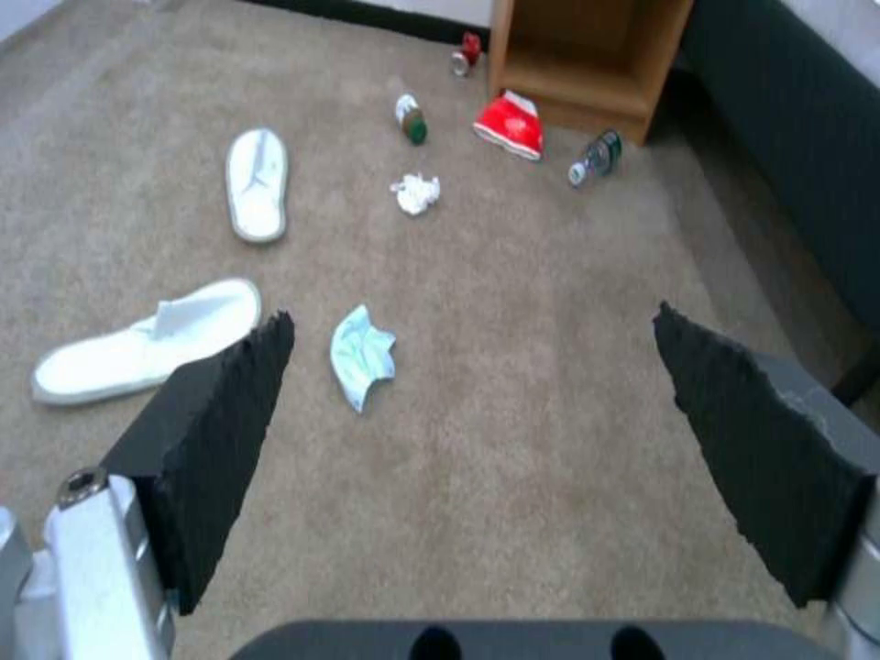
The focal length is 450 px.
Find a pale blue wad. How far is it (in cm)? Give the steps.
Pixel: (362, 356)
Opposite edges: (337, 379), (385, 331)
Apparent span = √((385 - 337)² + (379 - 331)²) = 68 px
Physical span ≈ 9.6 cm
Distance from the camera = focal length × physical span / apparent span = 450 × 9.6 / 68 = 63.5 cm
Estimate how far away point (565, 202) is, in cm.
94.2
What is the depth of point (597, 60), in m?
1.22
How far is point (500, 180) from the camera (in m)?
0.95
